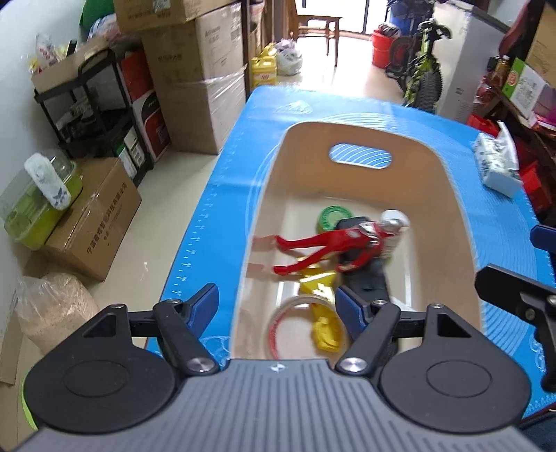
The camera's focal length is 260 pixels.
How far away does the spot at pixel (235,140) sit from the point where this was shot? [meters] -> Around 0.457 m.
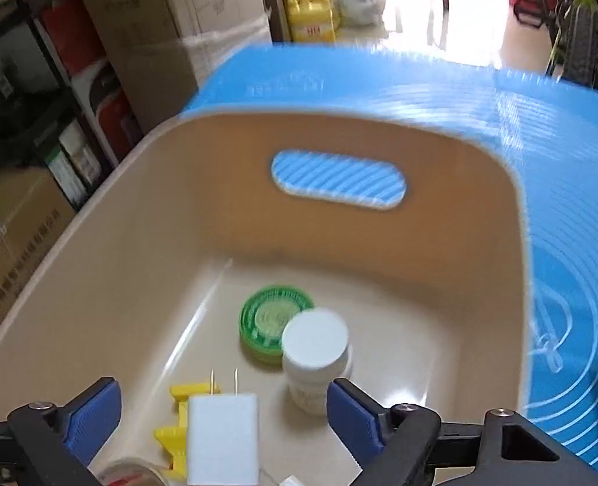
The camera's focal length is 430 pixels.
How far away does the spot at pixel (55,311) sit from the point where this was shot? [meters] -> Around 0.189 m.
